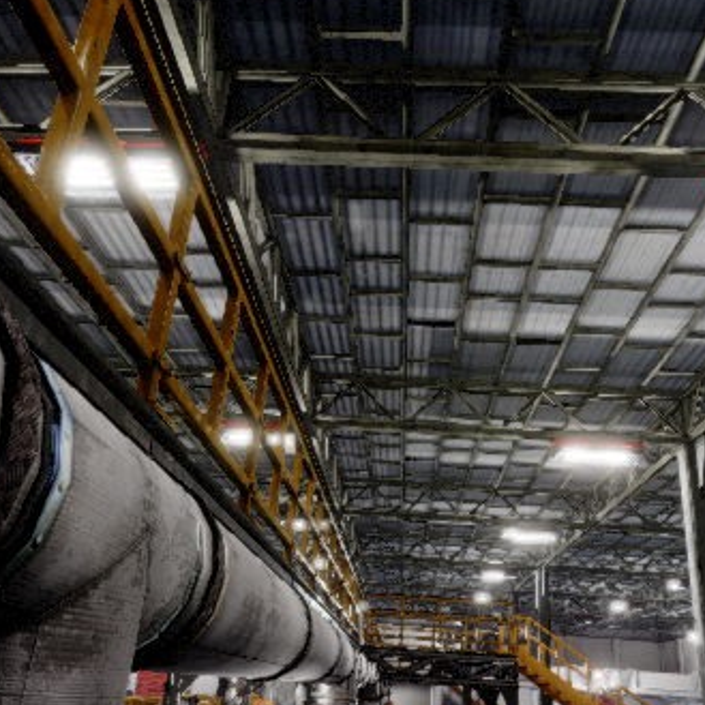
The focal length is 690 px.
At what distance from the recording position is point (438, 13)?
6.80m

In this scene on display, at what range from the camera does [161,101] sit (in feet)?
9.88

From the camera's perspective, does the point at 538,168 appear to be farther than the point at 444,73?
No

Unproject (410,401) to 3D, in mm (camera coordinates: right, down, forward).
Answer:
(1331, 1160, 15256)

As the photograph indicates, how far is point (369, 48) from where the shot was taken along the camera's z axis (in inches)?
284

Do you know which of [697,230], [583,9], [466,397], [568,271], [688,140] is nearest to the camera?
[583,9]

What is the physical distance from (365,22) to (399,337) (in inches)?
247

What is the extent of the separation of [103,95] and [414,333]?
6572 mm

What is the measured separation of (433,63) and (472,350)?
21.0 ft

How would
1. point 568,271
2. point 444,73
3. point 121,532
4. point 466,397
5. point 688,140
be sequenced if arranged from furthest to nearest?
point 466,397 > point 568,271 > point 688,140 > point 444,73 > point 121,532

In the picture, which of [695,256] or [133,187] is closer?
[133,187]

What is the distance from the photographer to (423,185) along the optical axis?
8.93 m

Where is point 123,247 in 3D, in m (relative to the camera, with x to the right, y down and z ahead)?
(-3.46, -1.54, 10.81)

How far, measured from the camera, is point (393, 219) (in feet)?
31.5

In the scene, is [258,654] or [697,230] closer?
[258,654]

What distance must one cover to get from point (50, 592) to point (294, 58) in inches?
284

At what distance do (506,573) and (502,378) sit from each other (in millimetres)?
15307

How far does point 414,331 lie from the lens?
12348 millimetres

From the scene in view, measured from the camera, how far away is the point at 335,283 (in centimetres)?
1119

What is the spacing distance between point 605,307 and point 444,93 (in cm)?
510

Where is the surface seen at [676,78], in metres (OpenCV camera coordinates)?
(3.30, -2.75, 7.09)

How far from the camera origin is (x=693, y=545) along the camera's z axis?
12082mm

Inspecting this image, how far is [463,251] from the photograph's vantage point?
1010 centimetres
